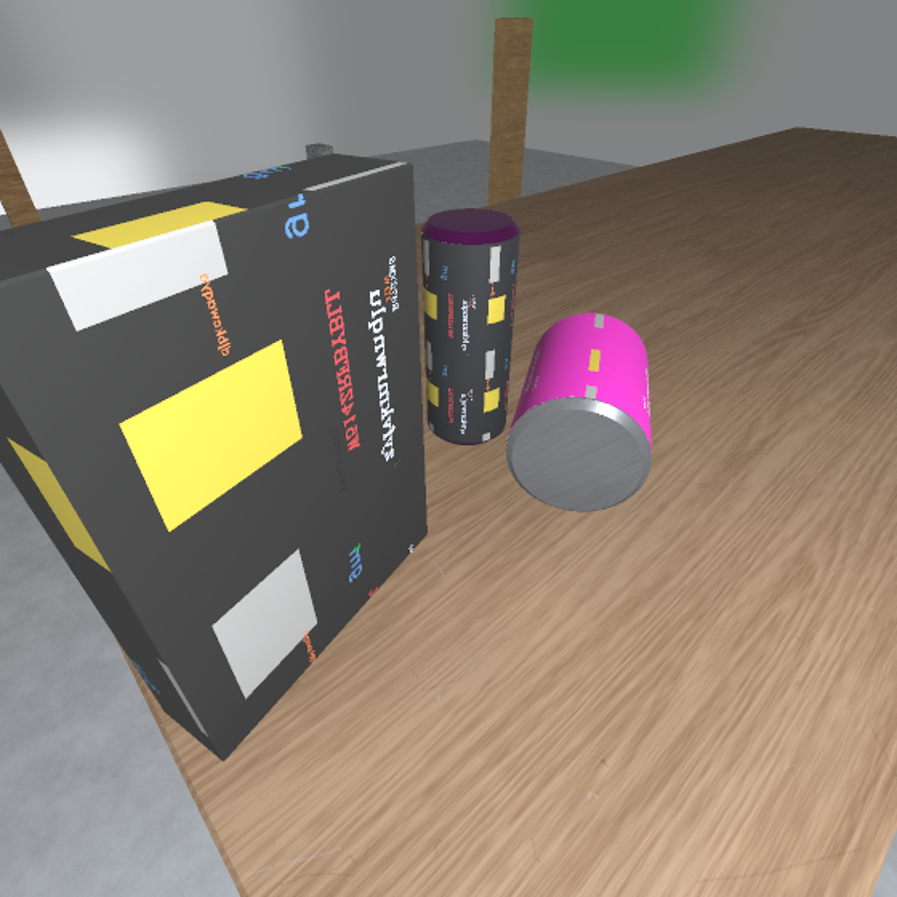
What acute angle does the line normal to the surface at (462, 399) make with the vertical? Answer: 90 deg.
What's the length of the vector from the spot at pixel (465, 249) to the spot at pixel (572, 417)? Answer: 10.0 cm.
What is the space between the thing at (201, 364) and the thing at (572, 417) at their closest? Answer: 5.0 cm.
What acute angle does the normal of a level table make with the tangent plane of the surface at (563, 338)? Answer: 61 deg.
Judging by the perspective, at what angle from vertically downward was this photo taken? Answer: 52 deg.
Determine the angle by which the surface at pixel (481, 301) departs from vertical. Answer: 0 deg.
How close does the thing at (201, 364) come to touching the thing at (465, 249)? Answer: 7.2 cm.
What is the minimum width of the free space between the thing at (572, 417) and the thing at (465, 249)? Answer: 1.0 cm.
